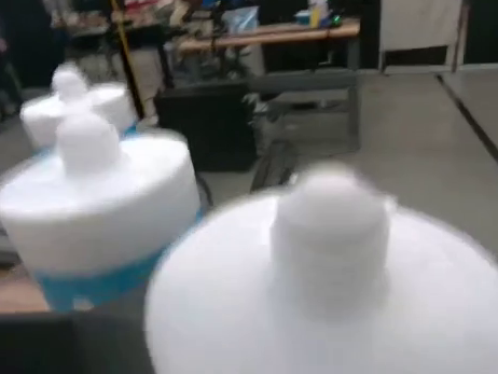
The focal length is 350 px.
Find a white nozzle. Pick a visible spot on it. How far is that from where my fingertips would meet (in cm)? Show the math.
Where the fingertips would meet: pixel (304, 242), depth ≈ 10.9 cm
White nozzle: pixel (87, 141), depth ≈ 8.8 cm
Forward = object depth − fingertip depth = 8.8 − 10.9 = -2.1 cm
Right of the fingertips ≈ -5.7 cm
Down from the fingertips ≈ -2.9 cm
Distance = √(forward² + right² + down²) = √((-2.1)² + (-5.7)² + (-2.9)²) = 6.7 cm
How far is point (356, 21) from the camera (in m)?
2.351
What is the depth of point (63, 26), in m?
4.892
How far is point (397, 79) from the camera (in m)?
4.150
